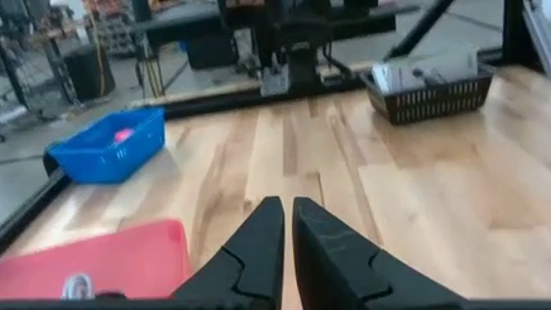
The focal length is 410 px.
estimated depth of point (x=373, y=156):
413mm.
point (x=29, y=179) vs point (x=375, y=262) closest:
Point (x=375, y=262).
foreground pick, point (x=305, y=253) vs point (x=387, y=201):
Point (x=305, y=253).
3D distance between point (x=305, y=253) and point (x=387, y=201):
276mm.
depth reading for point (x=92, y=248):
321mm.
point (x=416, y=234) distance from viewpoint:
310mm.
point (x=373, y=156) ↔ point (x=375, y=262) distance:
352mm.
Euclidean distance point (x=29, y=179) to point (x=416, y=234):
2426mm.
